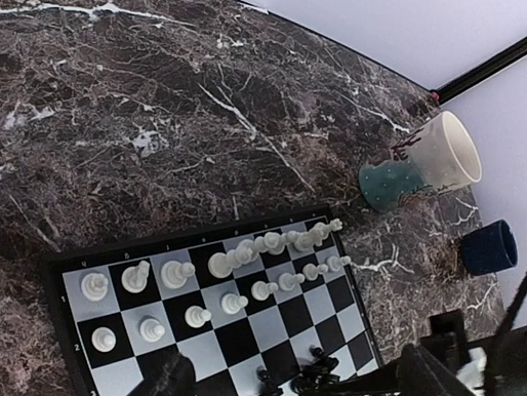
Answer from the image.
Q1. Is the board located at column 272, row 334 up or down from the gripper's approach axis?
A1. It's down.

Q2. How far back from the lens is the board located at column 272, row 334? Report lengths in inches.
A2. About 10.6 inches.

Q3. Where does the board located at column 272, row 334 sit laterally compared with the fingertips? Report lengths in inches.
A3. 0.7 inches to the left or so.

